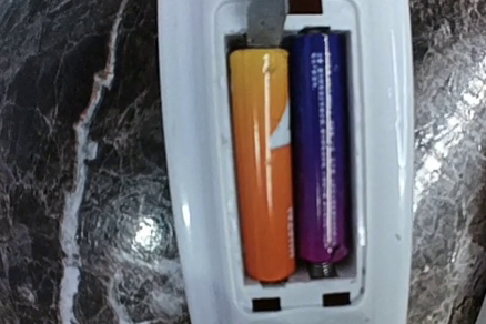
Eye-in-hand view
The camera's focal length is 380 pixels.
**How long do you think the orange-red battery at <257, 69> is?
A. 0.016 m
B. 0.043 m
C. 0.026 m**
B

**Need depth of the orange-red battery at <257, 69> from the camera.
A. 0.041 m
B. 0.064 m**
B

